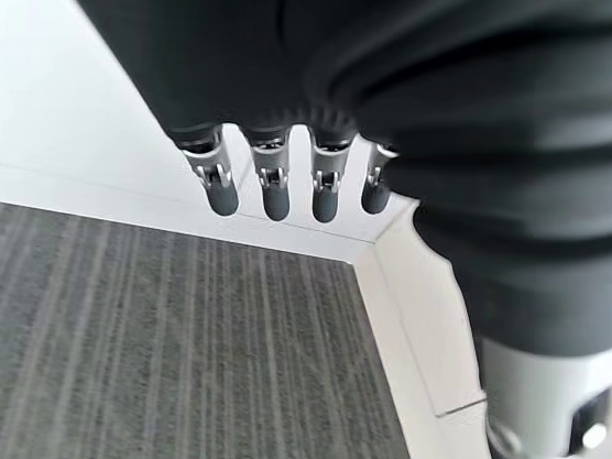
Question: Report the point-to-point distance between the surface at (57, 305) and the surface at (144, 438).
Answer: Taking depth into account, the surface at (57, 305) and the surface at (144, 438) are 24.5 centimeters apart.

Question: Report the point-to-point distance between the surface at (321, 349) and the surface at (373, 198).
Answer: Taking depth into account, the surface at (321, 349) and the surface at (373, 198) are 59.6 centimeters apart.

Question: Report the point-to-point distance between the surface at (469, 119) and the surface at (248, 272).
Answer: Taking depth into account, the surface at (469, 119) and the surface at (248, 272) are 72.0 centimeters apart.

